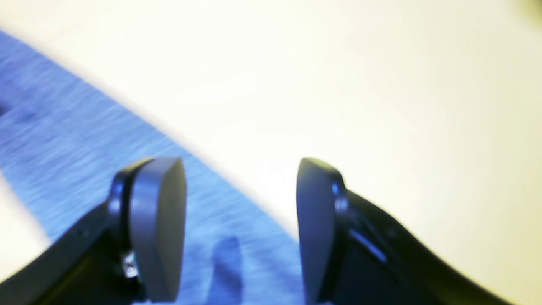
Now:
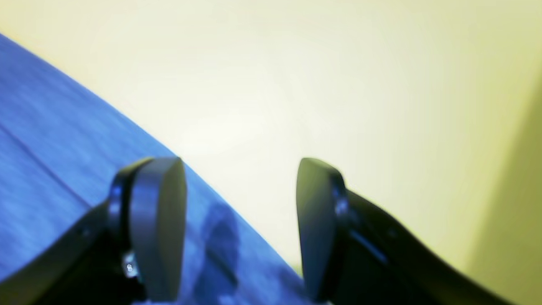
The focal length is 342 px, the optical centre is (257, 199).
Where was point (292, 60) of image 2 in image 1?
[375, 140]
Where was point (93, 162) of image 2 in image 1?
[203, 216]
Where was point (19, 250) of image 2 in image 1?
hidden
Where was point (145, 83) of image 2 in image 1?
[249, 151]
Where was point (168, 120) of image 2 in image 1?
[268, 184]
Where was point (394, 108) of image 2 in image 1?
[465, 187]
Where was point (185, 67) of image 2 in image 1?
[283, 140]
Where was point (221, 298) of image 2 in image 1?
out of view
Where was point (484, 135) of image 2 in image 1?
out of view
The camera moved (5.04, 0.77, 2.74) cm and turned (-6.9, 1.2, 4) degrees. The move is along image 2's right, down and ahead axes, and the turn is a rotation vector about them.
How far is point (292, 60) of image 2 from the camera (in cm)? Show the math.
Match in image 1: (375, 140)
Lens distortion: small
Without the rotation = (375, 140) rotated by (6.9, -1.2, -4) degrees = (365, 89)
Shift in x = 365 − 292 = 73 px
Pixels from centre = 365 − 257 = 108 px
Depth = (focal length × move right − pixels from centre × move ahead) ÷ shift = (342 × 5.04 − 108 × 2.74) ÷ 73 = (1723.68 − 295.92) ÷ 73 = 1427.76 ÷ 73 = 19.6 cm
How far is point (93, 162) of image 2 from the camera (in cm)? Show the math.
Match in image 1: (203, 216)
Lens distortion: small
Without the rotation = (203, 216) rotated by (6.9, -1.2, -4) degrees = (195, 179)
Shift in x = 195 − 93 = 102 px
Pixels from centre = 195 − 257 = -62 px
Depth = (focal length × move right − pixels from centre × move ahead) ÷ shift = (342 × 5.04 − (-62) × 2.74) ÷ 102 = (1723.68 − (-169.88)) ÷ 102 = 1893.56 ÷ 102 = 18.6 cm
